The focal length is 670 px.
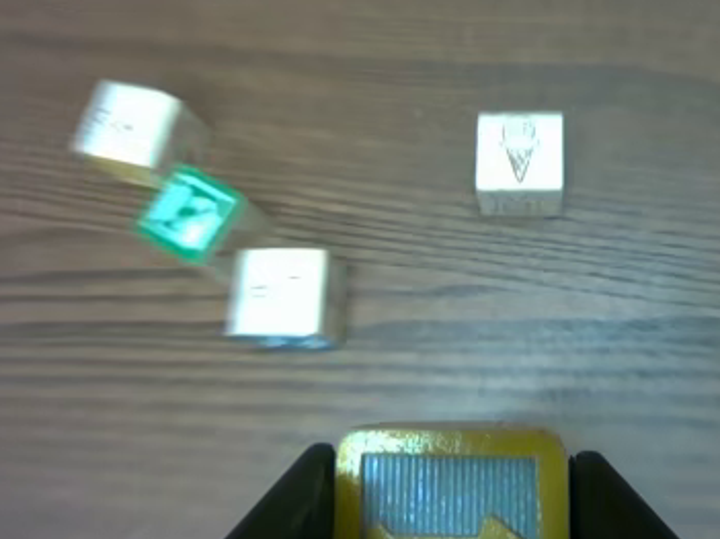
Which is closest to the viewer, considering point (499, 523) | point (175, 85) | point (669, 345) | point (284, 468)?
point (499, 523)

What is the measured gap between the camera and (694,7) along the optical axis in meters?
0.257

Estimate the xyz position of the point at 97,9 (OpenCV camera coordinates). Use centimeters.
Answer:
(-12.2, -12.4, 33.3)

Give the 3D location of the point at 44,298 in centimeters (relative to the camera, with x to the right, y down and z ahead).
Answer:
(-12.6, 1.1, 29.6)

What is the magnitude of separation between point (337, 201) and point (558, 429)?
0.406 ft

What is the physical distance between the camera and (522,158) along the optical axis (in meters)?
0.226

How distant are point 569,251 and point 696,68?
95 millimetres

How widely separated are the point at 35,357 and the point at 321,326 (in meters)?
0.129

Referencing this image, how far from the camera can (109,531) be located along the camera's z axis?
10.33 inches

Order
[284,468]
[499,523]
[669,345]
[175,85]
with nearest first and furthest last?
[499,523], [669,345], [284,468], [175,85]

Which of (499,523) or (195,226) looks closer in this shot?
(499,523)

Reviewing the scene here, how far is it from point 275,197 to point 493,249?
0.093 meters

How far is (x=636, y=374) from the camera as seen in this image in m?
0.227

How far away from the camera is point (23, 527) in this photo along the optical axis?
27.1 centimetres

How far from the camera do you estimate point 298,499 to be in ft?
0.261

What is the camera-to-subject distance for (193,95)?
12.05 inches

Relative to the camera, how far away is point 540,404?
0.233m

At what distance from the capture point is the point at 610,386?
0.228m

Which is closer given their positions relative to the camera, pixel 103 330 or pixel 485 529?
pixel 485 529

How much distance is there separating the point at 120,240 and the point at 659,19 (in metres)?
0.245

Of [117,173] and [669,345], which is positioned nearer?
[669,345]

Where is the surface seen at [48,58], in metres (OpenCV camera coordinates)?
(-0.143, -0.099, 0.332)

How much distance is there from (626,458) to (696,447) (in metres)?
0.024
